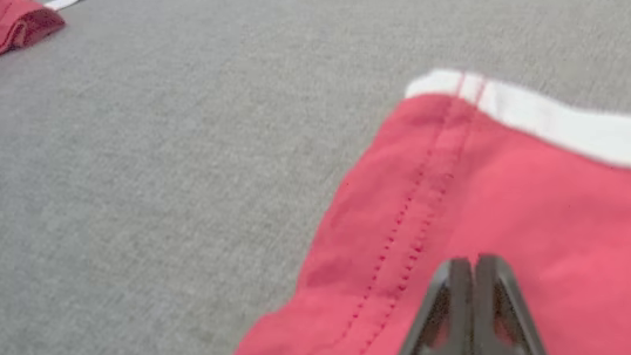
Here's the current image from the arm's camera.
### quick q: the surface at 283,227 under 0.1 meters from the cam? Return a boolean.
False

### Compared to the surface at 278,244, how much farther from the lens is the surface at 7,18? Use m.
The surface at 7,18 sits deeper in the scene than the surface at 278,244, by 0.180 meters.

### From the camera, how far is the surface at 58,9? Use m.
Measured from the camera, the surface at 58,9 is 0.372 meters away.

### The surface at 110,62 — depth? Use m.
The surface at 110,62 has a depth from the camera of 0.287 meters.

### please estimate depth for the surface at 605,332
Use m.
The camera depth at the surface at 605,332 is 0.094 meters.

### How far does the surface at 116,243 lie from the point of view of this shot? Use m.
The surface at 116,243 appears at a camera distance of 0.179 meters.

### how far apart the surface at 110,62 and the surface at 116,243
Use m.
The distance from the surface at 110,62 to the surface at 116,243 is 0.132 meters.

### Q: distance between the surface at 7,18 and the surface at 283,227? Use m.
The distance separating the surface at 7,18 and the surface at 283,227 is roughly 0.241 meters.

